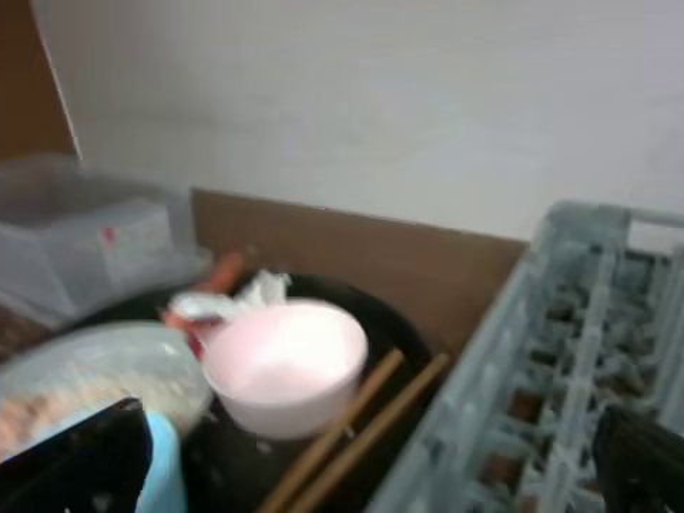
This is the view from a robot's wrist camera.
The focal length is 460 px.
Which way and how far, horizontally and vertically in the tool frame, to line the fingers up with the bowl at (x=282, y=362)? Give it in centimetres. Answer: Left 7.3 centimetres, down 17.5 centimetres
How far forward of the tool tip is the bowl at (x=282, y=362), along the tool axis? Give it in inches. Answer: 9.7 inches
